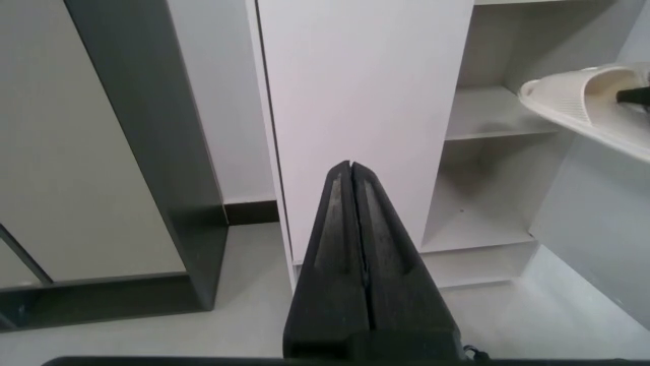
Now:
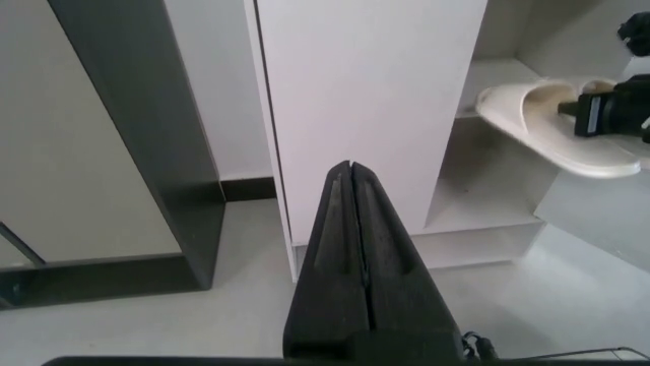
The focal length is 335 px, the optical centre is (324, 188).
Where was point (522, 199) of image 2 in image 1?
[517, 218]
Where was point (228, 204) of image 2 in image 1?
[230, 228]
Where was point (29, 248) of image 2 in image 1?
[39, 266]
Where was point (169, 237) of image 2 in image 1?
[173, 254]
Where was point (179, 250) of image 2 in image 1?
[183, 269]
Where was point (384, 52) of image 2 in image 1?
[376, 77]
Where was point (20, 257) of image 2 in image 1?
[29, 276]
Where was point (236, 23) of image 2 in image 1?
[242, 56]
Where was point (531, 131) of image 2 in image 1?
moved
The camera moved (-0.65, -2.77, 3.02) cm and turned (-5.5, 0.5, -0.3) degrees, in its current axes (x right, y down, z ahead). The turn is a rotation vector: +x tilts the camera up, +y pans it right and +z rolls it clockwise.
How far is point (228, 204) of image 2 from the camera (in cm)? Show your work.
Same point in image 1: (230, 228)
Lens distortion: small
With the camera's turn undone = (230, 228) rotated by (5.5, -0.5, 0.3) degrees = (227, 195)
Shift in y = 195 - 204 = -9 px, too small to triangulate
Estimated depth ≈ 105.3 cm
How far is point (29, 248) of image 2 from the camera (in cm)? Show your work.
Same point in image 1: (39, 266)
Lens distortion: small
With the camera's turn undone = (39, 266) rotated by (5.5, -0.5, 0.3) degrees = (39, 232)
Shift in y = 232 - 248 = -16 px
Pixels from centre = 232 - 188 = 44 px
Depth = (focal length · move down - pixels from centre · move ahead) / shift = (335 · (-2.77) - 44 · 3.02) / (-16) = (-927.95 - 132.88) / (-16) = -1060.83 / (-16) = 66.3 cm
